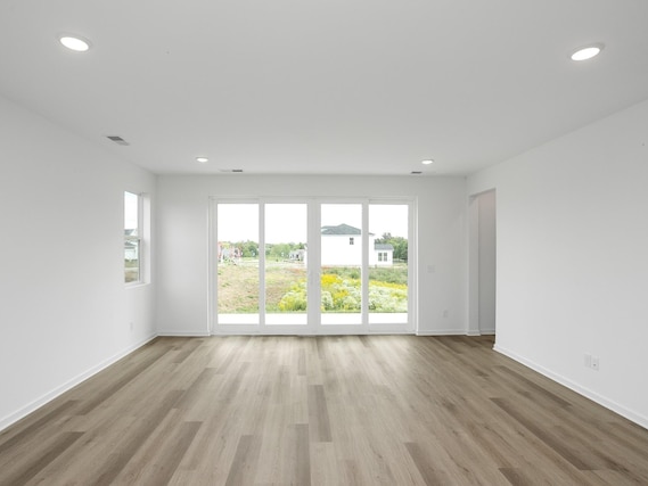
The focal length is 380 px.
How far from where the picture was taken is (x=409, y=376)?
4.15 m

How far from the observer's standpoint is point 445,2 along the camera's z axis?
5.86ft

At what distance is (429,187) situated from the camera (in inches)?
243

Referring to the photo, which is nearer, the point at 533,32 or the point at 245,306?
the point at 533,32

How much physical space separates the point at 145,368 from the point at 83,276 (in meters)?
1.26

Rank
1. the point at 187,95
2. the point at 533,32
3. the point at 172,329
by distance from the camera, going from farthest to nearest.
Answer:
1. the point at 172,329
2. the point at 187,95
3. the point at 533,32

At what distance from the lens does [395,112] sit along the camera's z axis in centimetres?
321

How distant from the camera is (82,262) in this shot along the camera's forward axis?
3.92m

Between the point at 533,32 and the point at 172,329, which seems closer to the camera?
the point at 533,32

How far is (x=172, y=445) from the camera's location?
2656 millimetres

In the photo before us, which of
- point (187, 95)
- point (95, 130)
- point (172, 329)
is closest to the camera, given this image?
point (187, 95)

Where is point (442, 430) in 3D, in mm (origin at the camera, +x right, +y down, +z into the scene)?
(902, 1436, 2912)

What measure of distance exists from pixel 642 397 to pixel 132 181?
19.3 ft

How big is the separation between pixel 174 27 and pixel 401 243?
4.92 meters

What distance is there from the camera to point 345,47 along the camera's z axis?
2.17 meters

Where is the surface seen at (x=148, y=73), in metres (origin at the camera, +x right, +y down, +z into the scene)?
(-1.16, -1.12, 2.48)

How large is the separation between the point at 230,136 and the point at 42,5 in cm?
212

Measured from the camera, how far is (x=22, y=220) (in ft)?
10.1

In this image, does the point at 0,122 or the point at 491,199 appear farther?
the point at 491,199

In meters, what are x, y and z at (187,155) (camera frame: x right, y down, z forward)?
(-1.69, -1.08, 4.67)

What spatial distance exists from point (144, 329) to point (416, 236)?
4.40 m

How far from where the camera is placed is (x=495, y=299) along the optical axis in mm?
5594

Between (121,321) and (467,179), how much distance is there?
5.49 m
